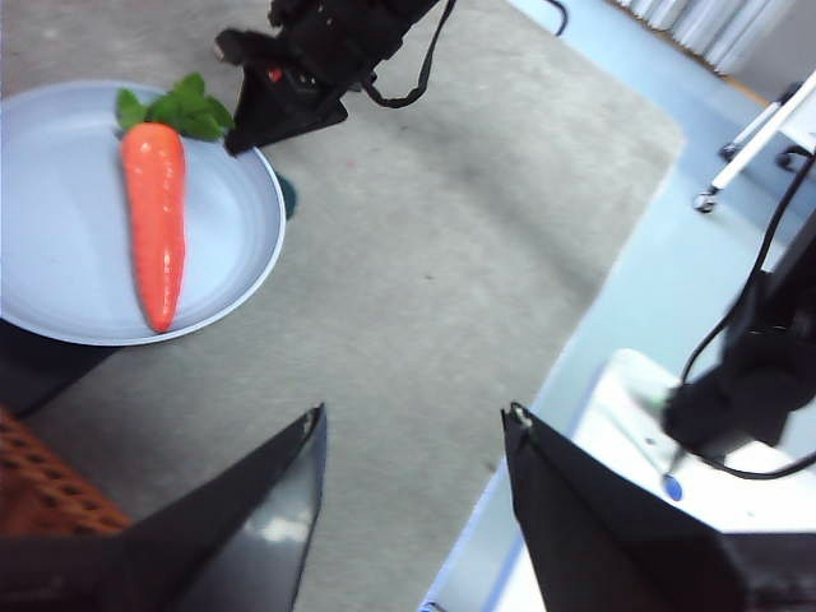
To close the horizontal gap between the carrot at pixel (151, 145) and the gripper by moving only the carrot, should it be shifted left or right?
right
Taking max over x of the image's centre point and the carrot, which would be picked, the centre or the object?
the centre
